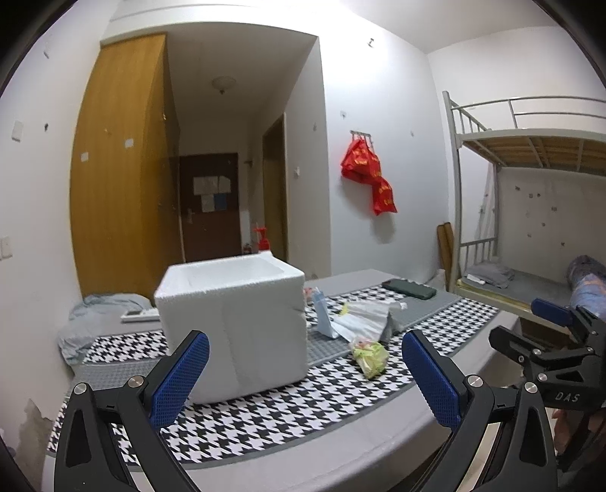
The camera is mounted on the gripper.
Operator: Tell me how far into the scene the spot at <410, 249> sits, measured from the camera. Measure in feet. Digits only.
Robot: 6.7
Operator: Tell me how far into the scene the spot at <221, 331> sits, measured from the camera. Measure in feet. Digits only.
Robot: 0.8
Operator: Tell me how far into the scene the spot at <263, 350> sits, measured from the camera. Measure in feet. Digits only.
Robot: 0.9
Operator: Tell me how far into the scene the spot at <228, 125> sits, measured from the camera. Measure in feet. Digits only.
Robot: 11.3
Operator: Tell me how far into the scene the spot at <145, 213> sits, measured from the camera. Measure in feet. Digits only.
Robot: 4.2
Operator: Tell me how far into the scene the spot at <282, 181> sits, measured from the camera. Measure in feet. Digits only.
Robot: 8.1
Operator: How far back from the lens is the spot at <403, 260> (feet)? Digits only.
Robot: 6.6
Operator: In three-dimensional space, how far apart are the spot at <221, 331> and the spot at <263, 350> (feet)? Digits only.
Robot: 0.2
